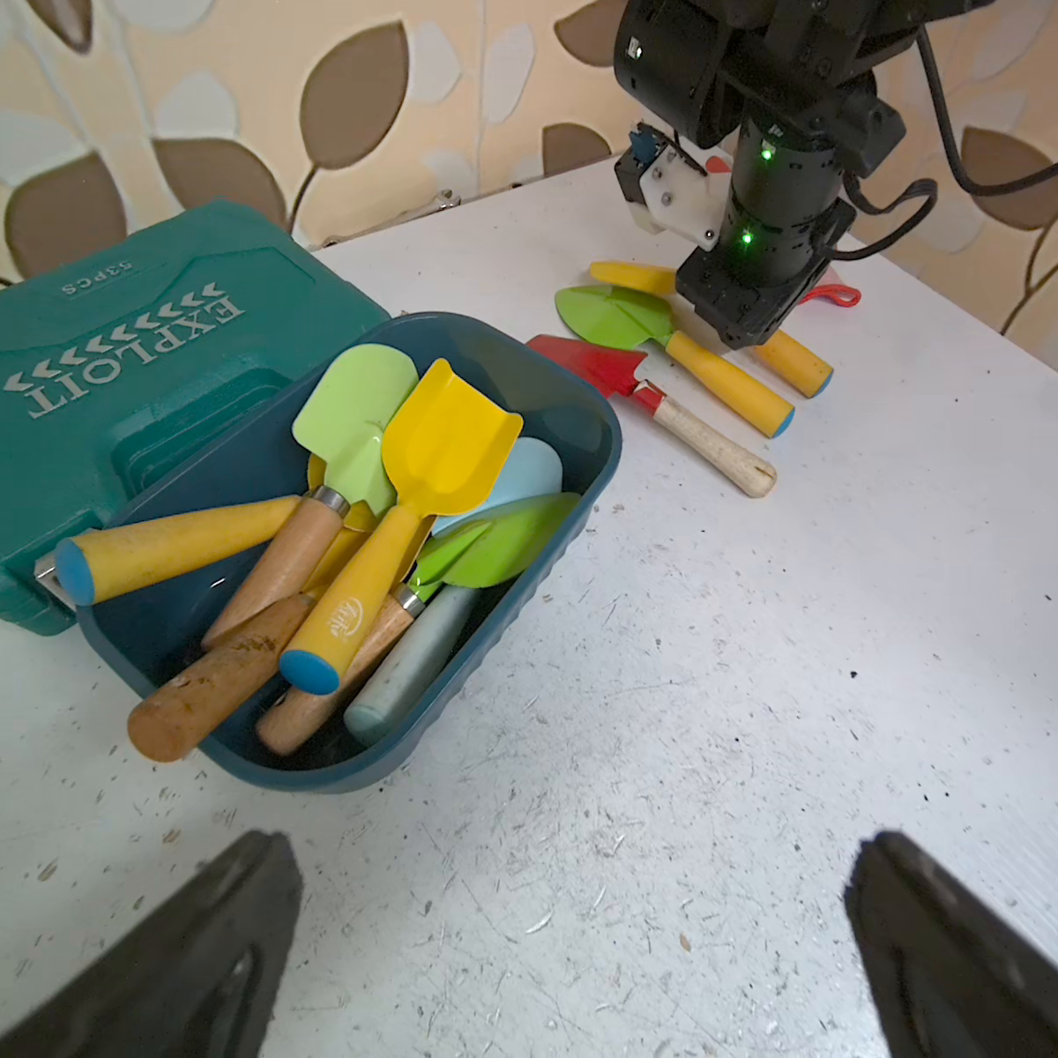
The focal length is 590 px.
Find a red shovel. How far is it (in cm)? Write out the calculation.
Location: (604, 365)
Edges: (571, 339), (776, 479)
Size in the image = sqrt((776 - 571)^2 + (479 - 339)^2) = 248 px
Physical size ≈ 17.2 cm
Distance from the camera = focal length * physical size / size in the image = 590 * 17.2 / 248 = 40.9 cm
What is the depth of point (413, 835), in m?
0.266
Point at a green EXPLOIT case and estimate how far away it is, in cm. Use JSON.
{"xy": [16, 409], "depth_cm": 29.6}
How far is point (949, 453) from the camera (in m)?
0.445
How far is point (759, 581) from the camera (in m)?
0.362
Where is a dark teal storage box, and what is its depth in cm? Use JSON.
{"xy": [145, 629], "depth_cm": 26.3}
